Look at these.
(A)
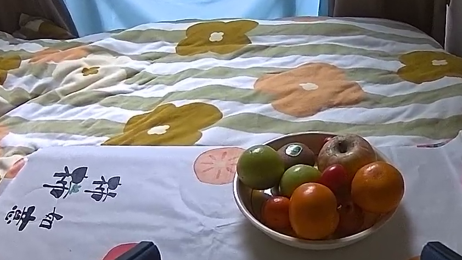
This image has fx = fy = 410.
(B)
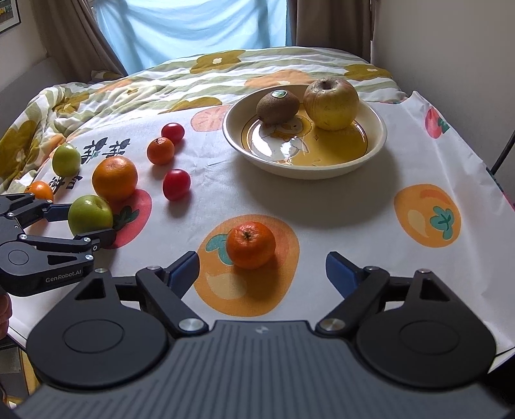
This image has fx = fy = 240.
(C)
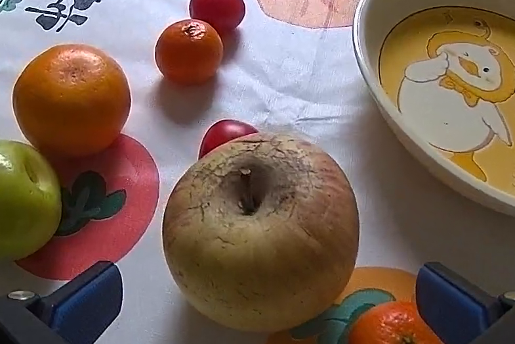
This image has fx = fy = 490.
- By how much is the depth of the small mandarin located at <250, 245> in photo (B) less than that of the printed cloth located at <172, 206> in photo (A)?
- 325 millimetres
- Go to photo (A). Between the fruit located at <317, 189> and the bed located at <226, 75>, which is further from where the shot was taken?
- The bed
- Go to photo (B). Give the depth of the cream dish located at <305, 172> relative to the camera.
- About 216 millimetres
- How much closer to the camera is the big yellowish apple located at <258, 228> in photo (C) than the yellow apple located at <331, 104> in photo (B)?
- 101 millimetres
